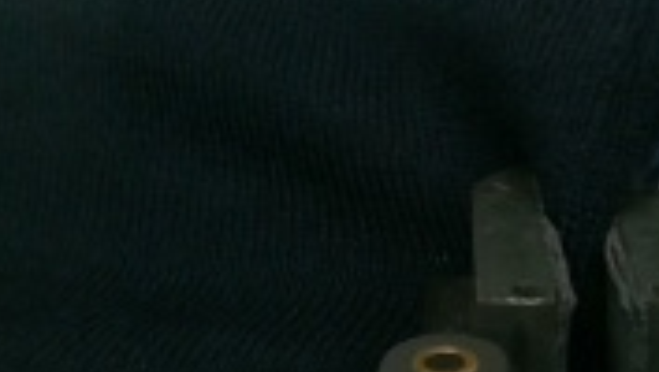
Which is nearer to the camera, would you say: pixel (322, 202) or pixel (9, 20)? Answer in JSON.
=> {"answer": "pixel (322, 202)"}
At what distance from the camera does pixel (478, 24) appear in millimetres? Answer in JSON.
=> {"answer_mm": 110}
which one closer to camera, pixel (642, 358) or pixel (448, 83)? Answer in JSON.
=> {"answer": "pixel (642, 358)"}
the depth at pixel (645, 128) in millimetres? Answer in JSON.
=> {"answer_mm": 93}
So how far away from us is pixel (437, 243) in this picture in millimetres? Answer in JSON.
=> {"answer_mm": 106}
